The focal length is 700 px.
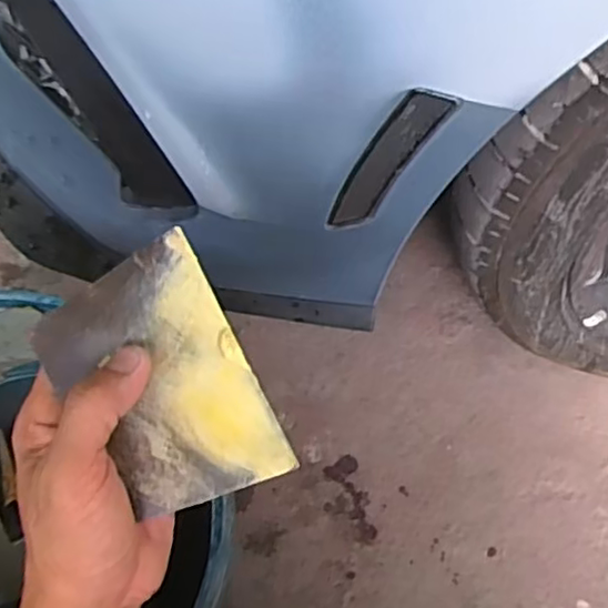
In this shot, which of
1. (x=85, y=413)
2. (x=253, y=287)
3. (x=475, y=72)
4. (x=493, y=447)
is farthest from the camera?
(x=493, y=447)

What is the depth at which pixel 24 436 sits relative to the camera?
315 millimetres

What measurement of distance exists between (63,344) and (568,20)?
26.6 cm

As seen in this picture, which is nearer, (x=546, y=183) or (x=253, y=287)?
(x=546, y=183)

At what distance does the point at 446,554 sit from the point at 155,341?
510 millimetres

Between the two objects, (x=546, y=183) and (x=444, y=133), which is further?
(x=546, y=183)

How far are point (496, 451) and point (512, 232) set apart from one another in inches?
13.29

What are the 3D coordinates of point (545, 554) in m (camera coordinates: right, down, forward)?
(0.252, 0.262, 0.717)

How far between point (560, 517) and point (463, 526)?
0.342ft

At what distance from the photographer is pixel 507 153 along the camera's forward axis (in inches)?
18.03

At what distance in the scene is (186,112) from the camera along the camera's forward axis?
16.04 inches

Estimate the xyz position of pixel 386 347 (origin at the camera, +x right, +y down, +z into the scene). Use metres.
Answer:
(0.096, 0.053, 0.818)

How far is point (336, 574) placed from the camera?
705 mm

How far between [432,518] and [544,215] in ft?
1.25

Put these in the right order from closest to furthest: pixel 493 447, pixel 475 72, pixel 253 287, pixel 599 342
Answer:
1. pixel 475 72
2. pixel 253 287
3. pixel 599 342
4. pixel 493 447

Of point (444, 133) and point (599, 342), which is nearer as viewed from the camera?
point (444, 133)

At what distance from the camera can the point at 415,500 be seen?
740 mm

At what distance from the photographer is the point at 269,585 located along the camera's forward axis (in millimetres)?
701

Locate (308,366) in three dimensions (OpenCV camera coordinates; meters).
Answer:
(0.006, 0.074, 0.807)

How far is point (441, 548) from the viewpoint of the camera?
0.72 meters

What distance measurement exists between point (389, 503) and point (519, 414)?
0.18 metres

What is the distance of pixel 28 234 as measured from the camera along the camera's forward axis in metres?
0.65

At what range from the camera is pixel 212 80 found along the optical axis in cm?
38.2
